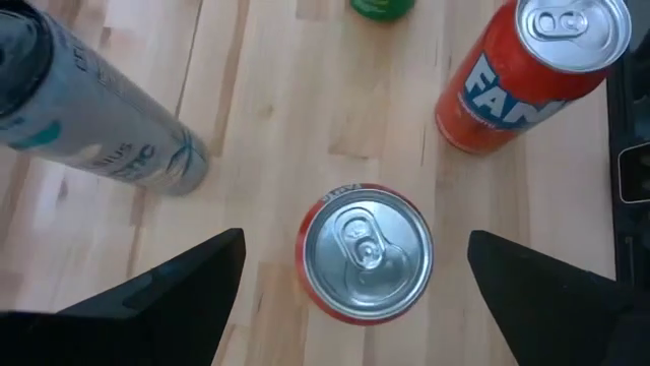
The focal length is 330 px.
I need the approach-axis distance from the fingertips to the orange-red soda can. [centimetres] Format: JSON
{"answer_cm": 2.4}
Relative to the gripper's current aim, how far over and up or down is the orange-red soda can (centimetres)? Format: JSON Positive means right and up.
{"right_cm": 0.5, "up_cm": -1.8}
